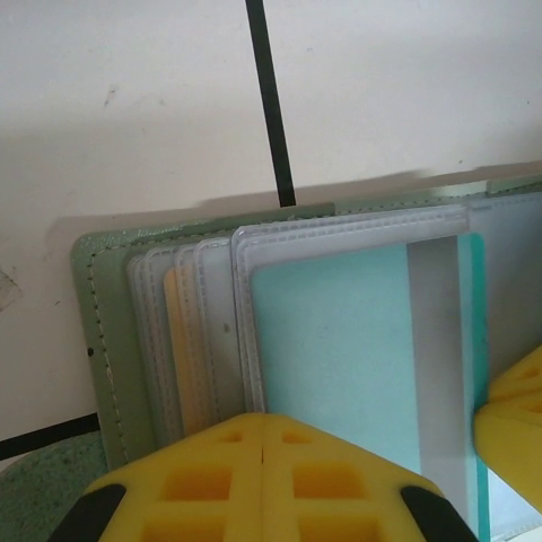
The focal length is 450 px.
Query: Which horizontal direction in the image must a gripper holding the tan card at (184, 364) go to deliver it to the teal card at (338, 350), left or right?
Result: right
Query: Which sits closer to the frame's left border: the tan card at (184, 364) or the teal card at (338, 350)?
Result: the tan card
